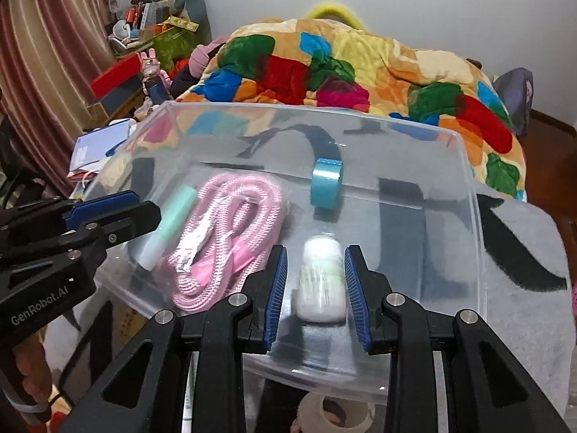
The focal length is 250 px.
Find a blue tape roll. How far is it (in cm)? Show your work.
Position in the image: (328, 170)
Endpoints: (323, 207), (329, 158)
Span in the image = sqrt((329 - 323)**2 + (207 - 158)**2) = 49 px
Real span ~ 3.6 cm
Depth = focal length * real span / span in the image = 250 * 3.6 / 49 = 18.4 cm
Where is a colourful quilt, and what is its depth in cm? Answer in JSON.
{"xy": [312, 62], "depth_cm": 58.9}
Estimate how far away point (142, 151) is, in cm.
17.6
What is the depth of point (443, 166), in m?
0.16
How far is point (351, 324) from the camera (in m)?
0.14
